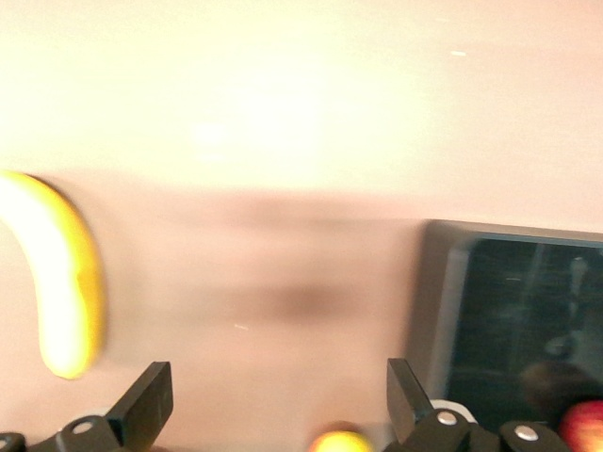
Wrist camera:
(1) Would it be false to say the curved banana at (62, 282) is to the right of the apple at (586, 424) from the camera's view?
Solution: Yes
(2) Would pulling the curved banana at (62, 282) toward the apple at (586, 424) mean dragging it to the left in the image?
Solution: No
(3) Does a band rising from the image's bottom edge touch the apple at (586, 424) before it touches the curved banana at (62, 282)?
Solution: Yes
